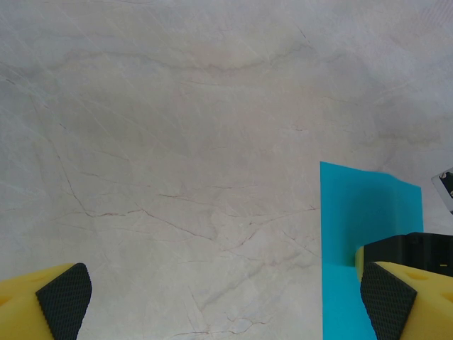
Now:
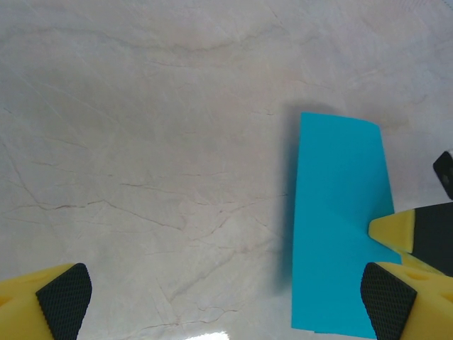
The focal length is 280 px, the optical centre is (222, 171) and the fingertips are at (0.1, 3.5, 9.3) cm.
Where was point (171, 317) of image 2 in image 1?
[202, 325]
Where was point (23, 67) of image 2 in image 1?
[77, 87]
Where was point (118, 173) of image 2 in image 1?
[155, 184]
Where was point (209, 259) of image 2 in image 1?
[238, 270]
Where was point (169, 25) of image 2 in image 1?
[204, 47]
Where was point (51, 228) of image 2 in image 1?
[95, 234]
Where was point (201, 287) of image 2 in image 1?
[230, 297]
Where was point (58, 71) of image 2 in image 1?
[106, 91]
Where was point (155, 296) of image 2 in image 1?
[187, 304]
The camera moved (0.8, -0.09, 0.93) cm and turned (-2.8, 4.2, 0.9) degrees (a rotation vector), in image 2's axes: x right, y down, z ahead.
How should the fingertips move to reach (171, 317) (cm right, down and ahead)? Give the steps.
Match in image 1: (202, 325)
Lens distortion: small
With the camera's turn undone = (202, 325) rotated by (2.8, -4.2, -0.9) degrees = (184, 309)
Disparity in x = 184 - 171 = 13 px
Pixels from centre = 184 - 222 = -38 px
Depth = (focal length * move right - pixels from centre * move ahead) / disparity = (280 * 0.8 - (-38) * 0.93) / 13 = (224 - (-35.34)) / 13 = 259.34 / 13 = 19.9 cm
Right of the camera = (x - centre x) * depth / focal length = (171 - 222) * 19.9 / 280 = -3.6 cm
Down from the camera = (y - centre y) * depth / focal length = (317 - 171) * 19.9 / 280 = 10.4 cm
From the fingertips = (right, down, depth) - fingertips = (-3.6, 10.4, 19.9) - (0.1, 3.5, 9.3) = (-3.7, 6.9, 10.6) cm
Would the fingertips close on that exact spot? no
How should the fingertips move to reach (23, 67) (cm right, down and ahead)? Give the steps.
Match in image 1: (77, 87)
Lens distortion: small
With the camera's turn undone = (77, 87) rotated by (2.8, -4.2, -0.9) degrees = (46, 70)
Disparity in x = 46 - 23 = 23 px
Pixels from centre = 46 - 222 = -176 px
Depth = (focal length * move right - pixels from centre * move ahead) / disparity = (280 * 0.8 - (-176) * 0.93) / 23 = (224 - (-163.68)) / 23 = 387.68 / 23 = 16.9 cm
Right of the camera ~ -12.2 cm
Down from the camera ~ -6.4 cm
From the fingertips = (right, down, depth) - fingertips = (-12.2, -6.4, 16.9) - (0.1, 3.5, 9.3) = (-12.3, -9.9, 7.6) cm
Would the fingertips close on that exact spot? no
